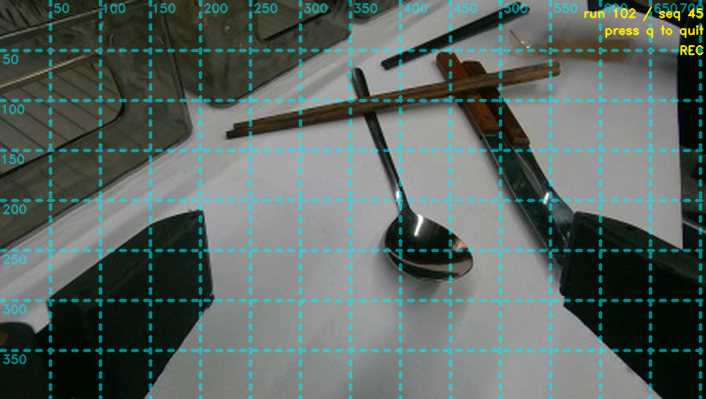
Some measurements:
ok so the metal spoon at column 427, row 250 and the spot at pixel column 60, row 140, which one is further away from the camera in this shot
The spot at pixel column 60, row 140

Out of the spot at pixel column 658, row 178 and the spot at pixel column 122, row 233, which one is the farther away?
The spot at pixel column 658, row 178

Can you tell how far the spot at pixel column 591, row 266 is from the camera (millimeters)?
77 mm

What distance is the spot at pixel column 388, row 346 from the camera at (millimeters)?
146 mm

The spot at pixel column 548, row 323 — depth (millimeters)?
161 mm

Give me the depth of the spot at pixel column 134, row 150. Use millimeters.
179 mm

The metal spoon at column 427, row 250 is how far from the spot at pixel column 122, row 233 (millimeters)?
137 mm

